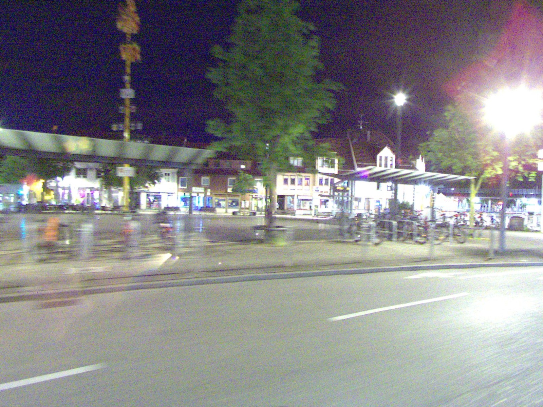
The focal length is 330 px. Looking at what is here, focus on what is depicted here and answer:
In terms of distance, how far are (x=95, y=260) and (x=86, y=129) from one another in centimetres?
5565

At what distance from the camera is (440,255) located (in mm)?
8968

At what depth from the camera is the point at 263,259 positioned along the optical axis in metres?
7.97

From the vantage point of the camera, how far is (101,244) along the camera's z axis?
9752 millimetres

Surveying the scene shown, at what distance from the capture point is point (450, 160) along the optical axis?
607 inches

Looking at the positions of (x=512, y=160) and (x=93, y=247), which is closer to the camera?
(x=93, y=247)

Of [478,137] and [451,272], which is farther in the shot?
[478,137]

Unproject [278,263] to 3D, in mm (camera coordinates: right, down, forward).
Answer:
(170, 1299, 7579)

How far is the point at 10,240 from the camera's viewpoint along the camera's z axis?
10623 millimetres

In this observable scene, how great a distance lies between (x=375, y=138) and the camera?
5584 cm

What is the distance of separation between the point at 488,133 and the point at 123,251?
1690 cm

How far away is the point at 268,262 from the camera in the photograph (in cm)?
761

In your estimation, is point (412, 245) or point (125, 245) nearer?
point (125, 245)

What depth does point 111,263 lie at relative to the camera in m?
7.23

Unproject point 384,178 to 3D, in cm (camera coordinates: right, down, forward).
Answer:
(432, -91, 1266)

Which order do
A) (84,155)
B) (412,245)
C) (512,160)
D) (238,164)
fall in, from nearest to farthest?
(84,155) < (412,245) < (512,160) < (238,164)

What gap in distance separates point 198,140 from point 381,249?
49519mm

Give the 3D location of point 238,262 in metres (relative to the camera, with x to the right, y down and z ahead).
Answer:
(-0.74, 1.28, 7.60)

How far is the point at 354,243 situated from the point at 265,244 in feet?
10.0

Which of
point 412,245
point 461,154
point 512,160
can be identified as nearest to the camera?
point 412,245

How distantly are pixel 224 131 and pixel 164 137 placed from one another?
48.3 m

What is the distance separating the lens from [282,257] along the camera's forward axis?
27.0 ft

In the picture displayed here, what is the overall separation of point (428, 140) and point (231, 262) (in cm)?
1416
